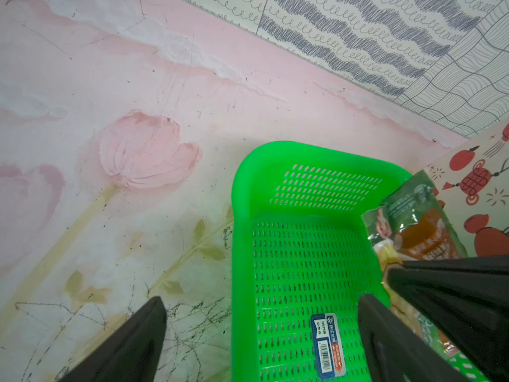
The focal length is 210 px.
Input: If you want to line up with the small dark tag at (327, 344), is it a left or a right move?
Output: For the small dark tag at (327, 344), it's right.
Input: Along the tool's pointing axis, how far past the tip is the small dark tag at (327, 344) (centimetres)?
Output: About 7.2 centimetres.
